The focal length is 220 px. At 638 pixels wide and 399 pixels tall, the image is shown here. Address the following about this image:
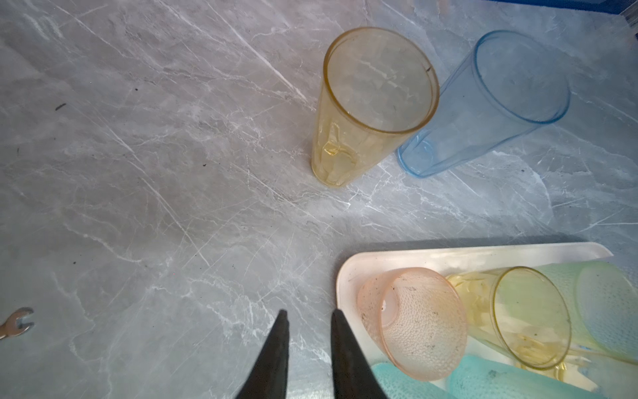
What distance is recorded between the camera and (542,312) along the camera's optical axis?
20.0 centimetres

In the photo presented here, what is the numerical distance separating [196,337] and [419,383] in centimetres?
19.8

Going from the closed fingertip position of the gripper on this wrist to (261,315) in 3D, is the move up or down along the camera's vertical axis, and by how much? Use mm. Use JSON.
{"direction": "down", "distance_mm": 64}

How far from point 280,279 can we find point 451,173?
262 mm

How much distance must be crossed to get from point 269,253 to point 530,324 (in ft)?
0.840

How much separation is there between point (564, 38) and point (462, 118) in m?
0.482

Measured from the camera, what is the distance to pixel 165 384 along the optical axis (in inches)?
8.05

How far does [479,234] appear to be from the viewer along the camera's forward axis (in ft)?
0.952

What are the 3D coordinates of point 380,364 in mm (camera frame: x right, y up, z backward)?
(71, -161, -227)

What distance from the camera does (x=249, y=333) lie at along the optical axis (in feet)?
0.736

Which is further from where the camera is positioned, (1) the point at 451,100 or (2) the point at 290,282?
(2) the point at 290,282

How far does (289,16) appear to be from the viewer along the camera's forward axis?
1.121 feet

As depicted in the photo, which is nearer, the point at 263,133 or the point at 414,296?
the point at 414,296

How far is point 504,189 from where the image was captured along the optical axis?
1.034 feet

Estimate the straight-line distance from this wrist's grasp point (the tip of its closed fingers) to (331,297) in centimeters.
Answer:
16.0

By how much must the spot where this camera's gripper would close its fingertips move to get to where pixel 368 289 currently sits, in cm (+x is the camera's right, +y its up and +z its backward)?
(5.2, -2.8, -10.7)

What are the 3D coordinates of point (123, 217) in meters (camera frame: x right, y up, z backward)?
(-0.197, -0.022, -0.235)

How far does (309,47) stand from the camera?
332 mm

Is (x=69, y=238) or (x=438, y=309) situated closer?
(x=438, y=309)

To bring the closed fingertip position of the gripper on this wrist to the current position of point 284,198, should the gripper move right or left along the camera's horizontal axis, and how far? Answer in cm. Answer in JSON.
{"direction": "left", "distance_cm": 3.1}

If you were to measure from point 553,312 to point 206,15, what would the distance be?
50.7cm

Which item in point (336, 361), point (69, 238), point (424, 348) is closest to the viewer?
point (336, 361)

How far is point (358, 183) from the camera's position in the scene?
0.935 feet

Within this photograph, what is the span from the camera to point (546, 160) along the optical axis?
0.340 m

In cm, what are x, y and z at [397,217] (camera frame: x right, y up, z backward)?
(10.8, -2.6, -28.0)

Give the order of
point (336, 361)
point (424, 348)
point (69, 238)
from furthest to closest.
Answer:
point (69, 238) > point (424, 348) > point (336, 361)

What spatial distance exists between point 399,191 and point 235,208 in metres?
0.205
